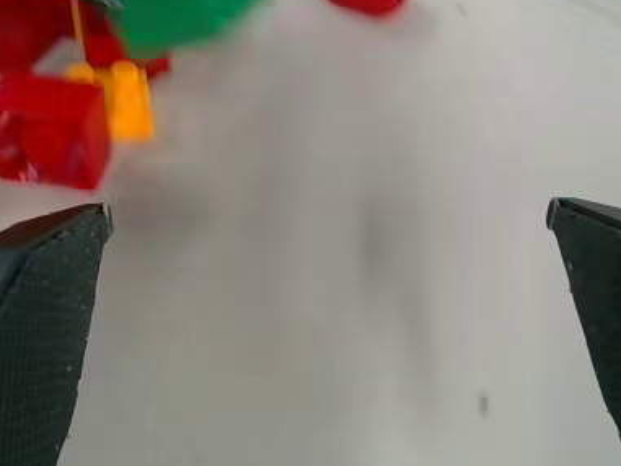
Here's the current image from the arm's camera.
Operator: Compute the depth of pixel x=20, y=263 in camera coordinates. I need it in meters. Return JSON.
Robot: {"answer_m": 0.073}
Operator: Which has the larger depth value, pixel x=77, y=232 or pixel x=510, y=448? Return JSON.
Robot: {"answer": "pixel x=510, y=448"}
Operator: What depth would a depth sensor at the camera report for pixel x=400, y=222 (meters)? Return JSON.
Robot: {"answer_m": 0.214}
Operator: distance camera pixel x=232, y=15
I need it in meters. Return JSON.
Robot: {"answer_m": 0.191}
Operator: how about pixel x=325, y=341, is it farther than 0.1 meters from the camera
Return JSON.
Robot: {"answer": true}
Operator: How far into the scene is pixel x=35, y=375, counting from the camera (meters)? Return JSON.
Robot: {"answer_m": 0.075}
